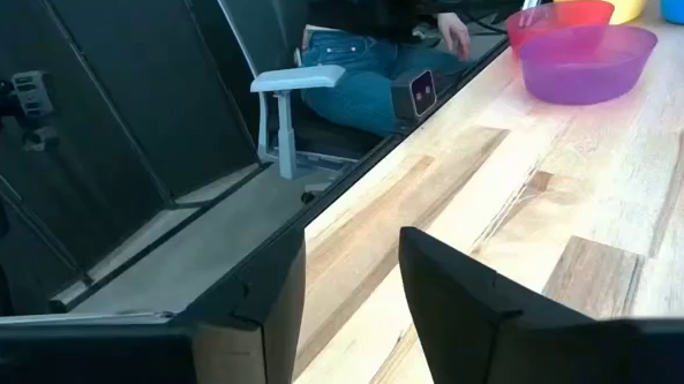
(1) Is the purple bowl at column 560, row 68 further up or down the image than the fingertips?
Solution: Up.
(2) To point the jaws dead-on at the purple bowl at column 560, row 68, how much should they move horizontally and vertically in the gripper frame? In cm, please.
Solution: 22 cm to the right and 3 cm up.
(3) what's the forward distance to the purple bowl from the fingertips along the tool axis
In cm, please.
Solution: About 28 cm.
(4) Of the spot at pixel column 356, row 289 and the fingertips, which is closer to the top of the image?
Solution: The fingertips.
